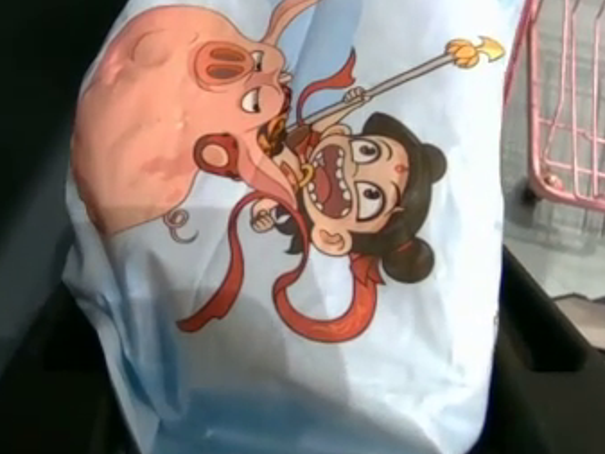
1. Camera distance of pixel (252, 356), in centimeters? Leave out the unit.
9.0
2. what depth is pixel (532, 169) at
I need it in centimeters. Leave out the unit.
117.7
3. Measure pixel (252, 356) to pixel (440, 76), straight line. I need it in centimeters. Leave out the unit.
5.6
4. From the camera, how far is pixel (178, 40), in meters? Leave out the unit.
0.104
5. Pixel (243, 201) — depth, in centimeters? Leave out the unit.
9.6
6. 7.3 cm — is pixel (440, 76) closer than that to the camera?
No
